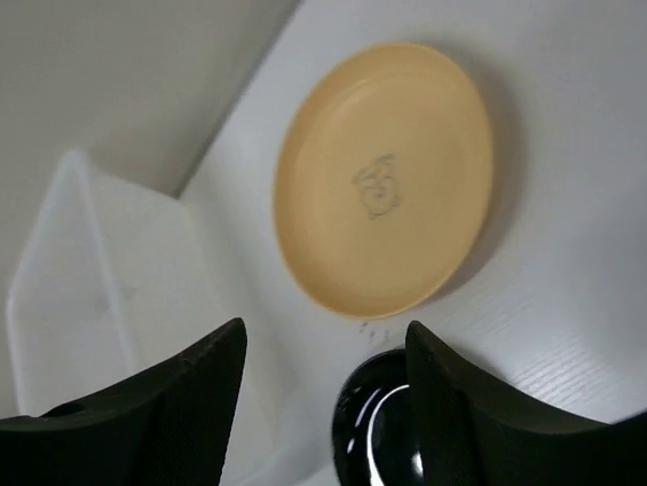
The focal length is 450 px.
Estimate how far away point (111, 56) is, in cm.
41.7
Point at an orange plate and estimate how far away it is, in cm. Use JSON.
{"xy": [384, 183], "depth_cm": 34.3}
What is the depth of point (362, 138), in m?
0.36
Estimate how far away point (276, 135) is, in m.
0.43
